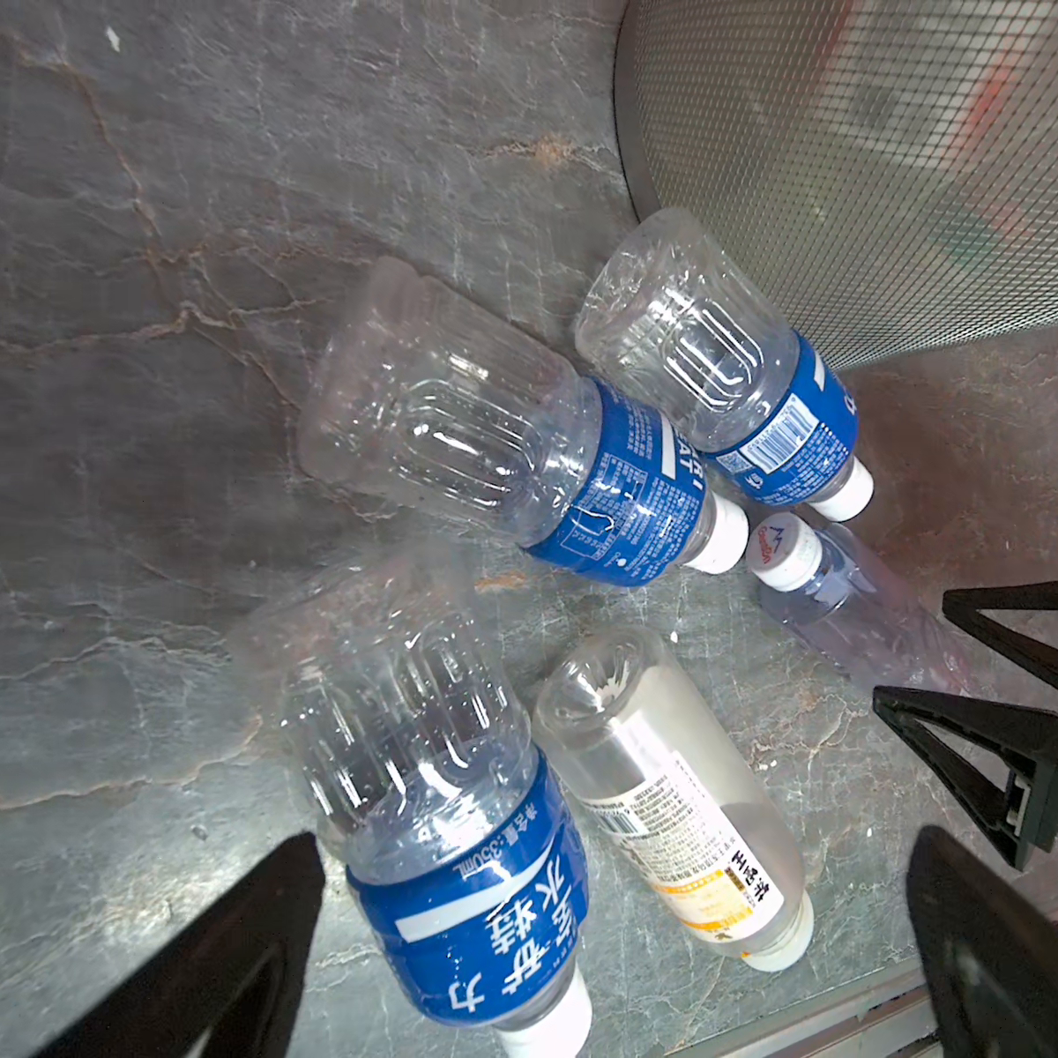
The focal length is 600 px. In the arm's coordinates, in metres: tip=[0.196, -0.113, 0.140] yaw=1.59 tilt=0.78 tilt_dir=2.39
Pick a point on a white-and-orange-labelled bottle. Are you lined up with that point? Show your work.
White-and-orange-labelled bottle: pixel (671, 795)
Where the gripper would land if lowered vertically: (445, 751)
Error right in the image ≈ 0.080 m
Error up in the image ≈ -0.029 m
Image right, in the arm's axes = (cos(yaw), sin(yaw)) = (cos(1.59), sin(1.59)) = (-0.019, 1.000)
Image up, in the arm's axes = (-sin(yaw), cos(yaw)) = (-1.000, -0.019)
Move = error right * image right + error up * image up = 0.080 * (-0.019, 1.000) + (-0.029) * (-1.000, -0.019) = (0.027, 0.081) m
New position = tip + move = (0.196, -0.113) + (0.027, 0.081) = (0.223, -0.032) m
Distance to move = sqrt(0.027^2 + 0.081^2) = 0.085 m
Lined up (within 0.02 m)? 0.085 >= 0.02, so no
